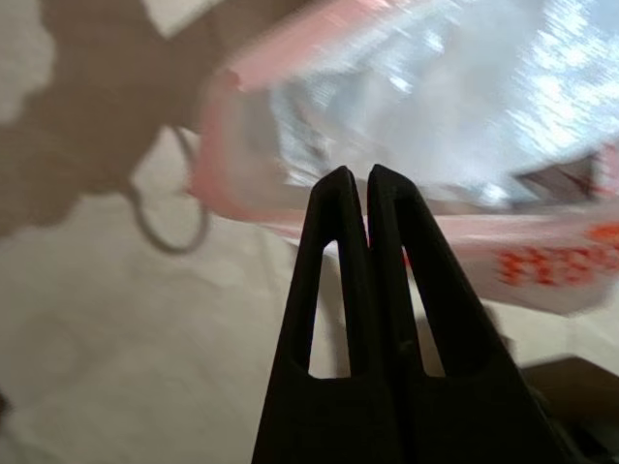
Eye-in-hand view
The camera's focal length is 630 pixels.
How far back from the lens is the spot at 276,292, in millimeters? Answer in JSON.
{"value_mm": 633}

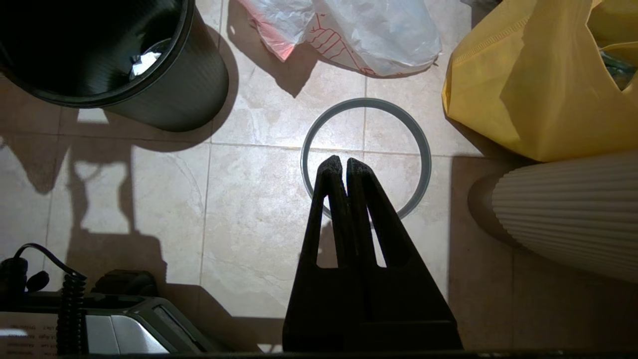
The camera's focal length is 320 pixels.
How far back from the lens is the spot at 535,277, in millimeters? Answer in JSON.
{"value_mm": 616}

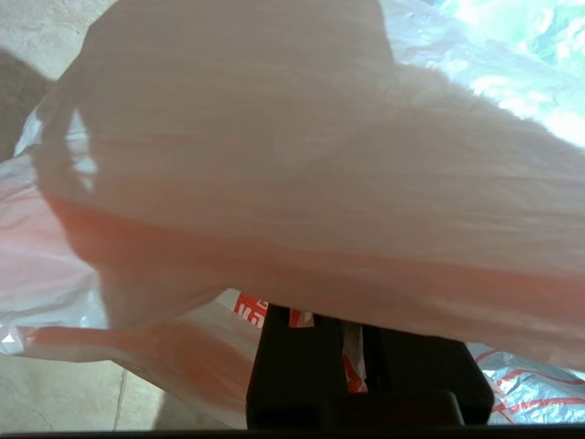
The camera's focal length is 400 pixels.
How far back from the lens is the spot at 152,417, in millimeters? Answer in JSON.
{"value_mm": 451}

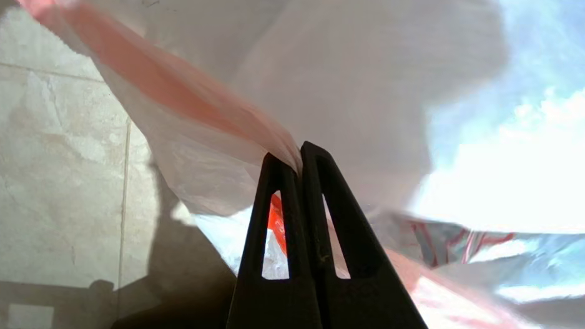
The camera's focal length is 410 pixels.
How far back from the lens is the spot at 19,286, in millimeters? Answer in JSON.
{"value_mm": 568}

